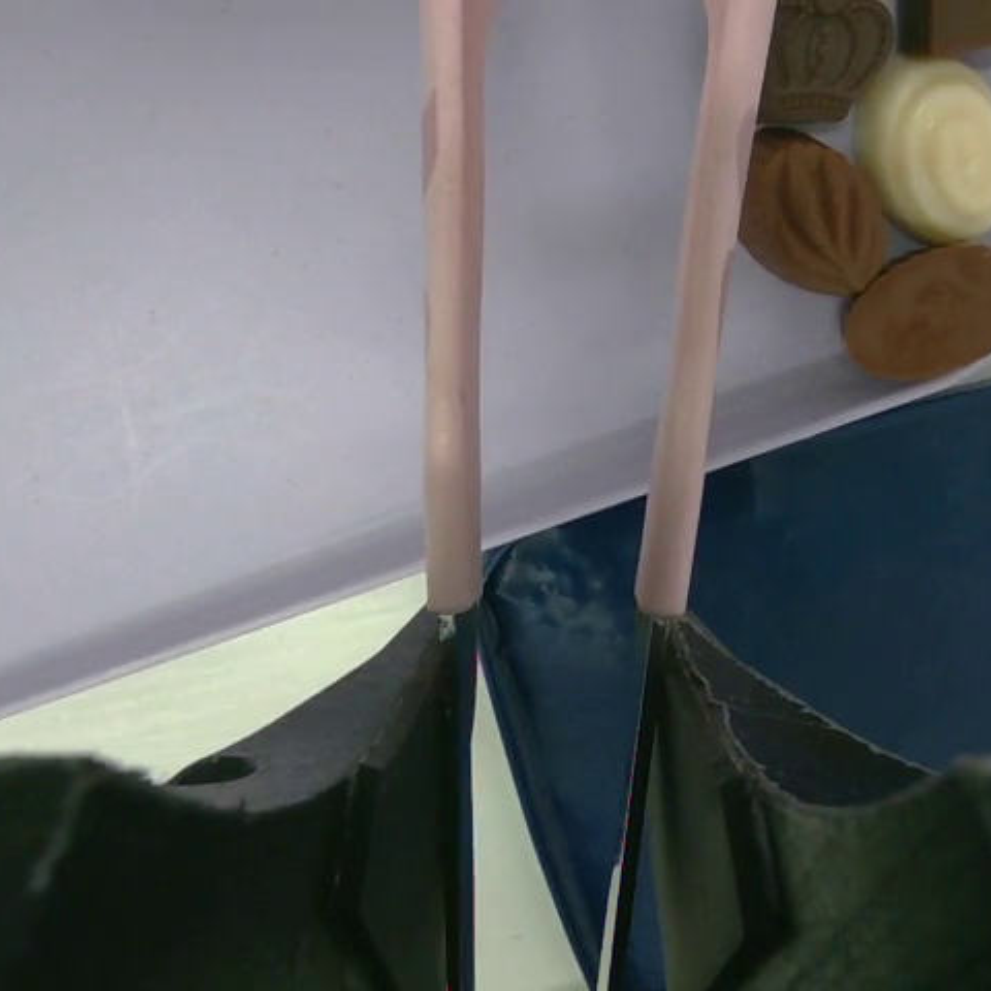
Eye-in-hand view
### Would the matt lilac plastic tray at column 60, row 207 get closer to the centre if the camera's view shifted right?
no

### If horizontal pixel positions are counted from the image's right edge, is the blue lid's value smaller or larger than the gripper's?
smaller

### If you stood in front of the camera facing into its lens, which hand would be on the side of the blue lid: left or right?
left

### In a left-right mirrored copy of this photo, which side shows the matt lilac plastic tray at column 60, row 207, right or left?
right

